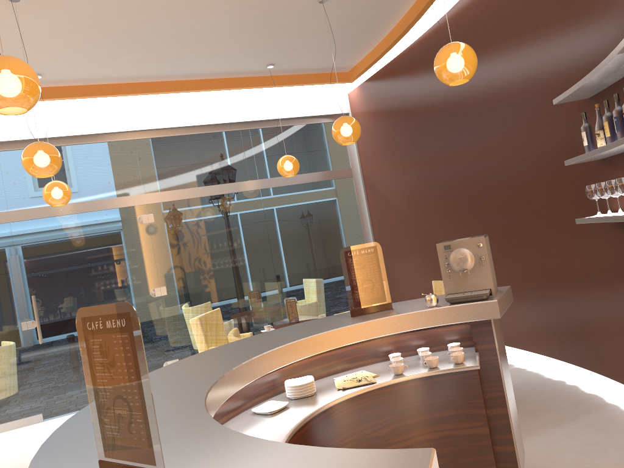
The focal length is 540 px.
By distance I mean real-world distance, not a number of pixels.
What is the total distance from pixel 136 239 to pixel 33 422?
255 centimetres

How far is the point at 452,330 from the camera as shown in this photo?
123 inches

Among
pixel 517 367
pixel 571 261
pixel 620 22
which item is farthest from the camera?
pixel 517 367

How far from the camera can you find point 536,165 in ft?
15.8

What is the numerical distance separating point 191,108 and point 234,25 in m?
2.08

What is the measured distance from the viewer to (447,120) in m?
6.26

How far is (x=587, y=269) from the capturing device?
4317 mm

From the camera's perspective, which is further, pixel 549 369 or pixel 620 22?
pixel 549 369

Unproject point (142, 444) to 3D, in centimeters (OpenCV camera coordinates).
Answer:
(-38, 47, 120)

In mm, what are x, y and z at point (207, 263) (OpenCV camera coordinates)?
(-1465, 414, 7576)

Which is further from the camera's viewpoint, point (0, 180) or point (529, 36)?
point (0, 180)

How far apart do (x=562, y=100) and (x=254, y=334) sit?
17.4 ft

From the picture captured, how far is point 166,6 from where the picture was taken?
16.6 ft

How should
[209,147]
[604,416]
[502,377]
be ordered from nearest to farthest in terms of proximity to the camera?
[502,377], [604,416], [209,147]

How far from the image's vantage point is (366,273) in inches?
127

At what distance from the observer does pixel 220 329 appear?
6366 mm

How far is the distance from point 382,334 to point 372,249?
54 centimetres

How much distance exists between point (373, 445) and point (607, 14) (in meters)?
2.98

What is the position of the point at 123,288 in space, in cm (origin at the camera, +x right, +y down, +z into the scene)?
(-249, 72, 714)

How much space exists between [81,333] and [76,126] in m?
6.43

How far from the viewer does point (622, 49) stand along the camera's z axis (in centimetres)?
267

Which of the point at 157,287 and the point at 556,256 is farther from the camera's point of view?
the point at 157,287

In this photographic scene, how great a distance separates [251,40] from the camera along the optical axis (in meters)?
6.22
